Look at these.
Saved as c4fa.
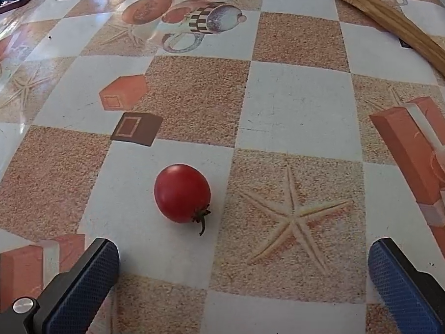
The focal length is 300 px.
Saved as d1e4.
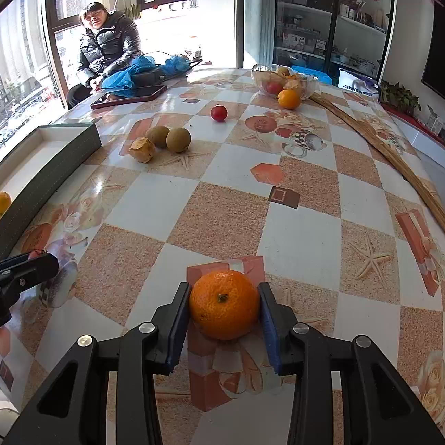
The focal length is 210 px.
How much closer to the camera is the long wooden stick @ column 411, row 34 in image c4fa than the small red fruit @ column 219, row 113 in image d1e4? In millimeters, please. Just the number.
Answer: 53
